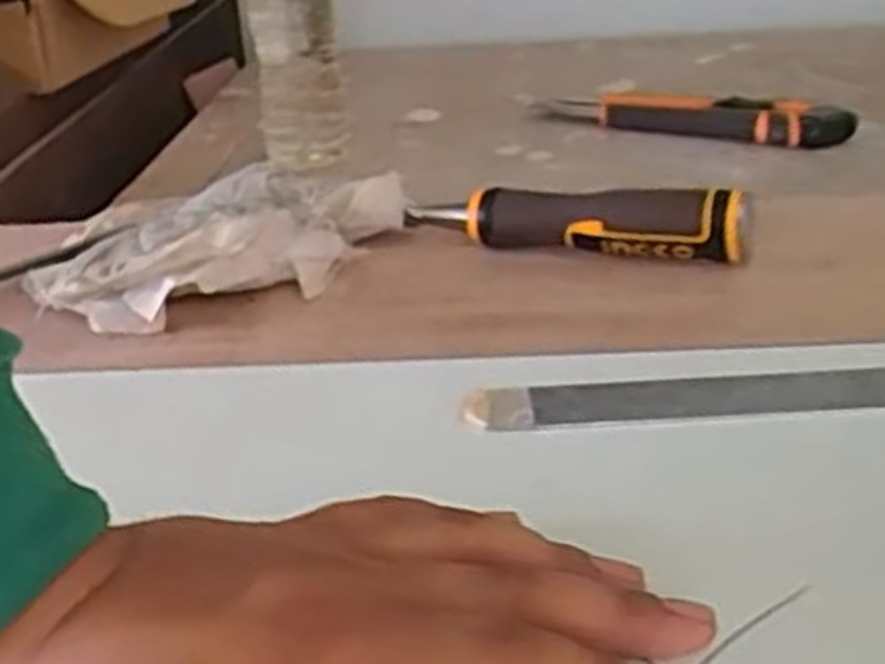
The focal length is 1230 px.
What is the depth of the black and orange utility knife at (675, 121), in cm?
78.7
